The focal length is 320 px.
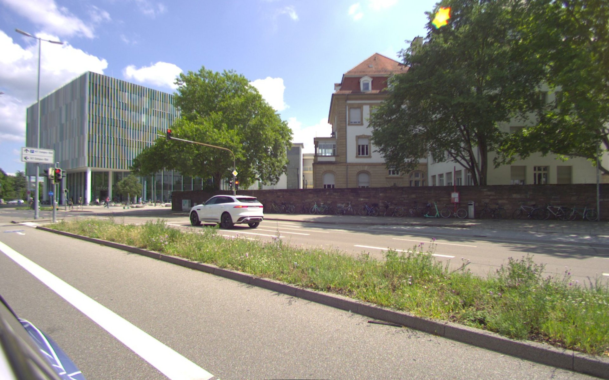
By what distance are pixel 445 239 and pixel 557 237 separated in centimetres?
573

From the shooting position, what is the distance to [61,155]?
75757mm

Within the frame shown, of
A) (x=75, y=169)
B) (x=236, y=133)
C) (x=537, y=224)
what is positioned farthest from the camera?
(x=75, y=169)

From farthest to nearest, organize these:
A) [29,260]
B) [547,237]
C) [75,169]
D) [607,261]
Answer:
[75,169]
[547,237]
[607,261]
[29,260]

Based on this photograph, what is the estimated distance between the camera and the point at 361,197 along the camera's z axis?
85.0 ft

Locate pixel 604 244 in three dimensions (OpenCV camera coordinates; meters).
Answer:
(11.63, 2.06, 12.07)

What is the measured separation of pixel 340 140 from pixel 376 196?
1899 cm

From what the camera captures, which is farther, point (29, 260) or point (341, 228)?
point (341, 228)

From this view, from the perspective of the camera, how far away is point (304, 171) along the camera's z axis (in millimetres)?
74825

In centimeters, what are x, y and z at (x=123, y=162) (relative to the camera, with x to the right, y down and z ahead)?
(-4031, -593, 7252)

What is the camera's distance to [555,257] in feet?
27.9

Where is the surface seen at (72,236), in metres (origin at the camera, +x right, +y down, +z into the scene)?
(-8.22, 1.67, 11.46)

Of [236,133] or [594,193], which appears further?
[236,133]

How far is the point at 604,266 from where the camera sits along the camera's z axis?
7.13m

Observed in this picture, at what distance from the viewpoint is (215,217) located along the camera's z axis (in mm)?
15831

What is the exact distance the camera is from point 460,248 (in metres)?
10.1

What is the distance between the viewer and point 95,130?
224 feet

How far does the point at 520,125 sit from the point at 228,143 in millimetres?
26329

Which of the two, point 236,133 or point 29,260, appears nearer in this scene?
point 29,260

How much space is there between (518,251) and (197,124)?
3069 centimetres

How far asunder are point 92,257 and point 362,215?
2022 centimetres

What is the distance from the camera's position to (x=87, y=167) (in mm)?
66707

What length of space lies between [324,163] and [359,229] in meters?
25.7
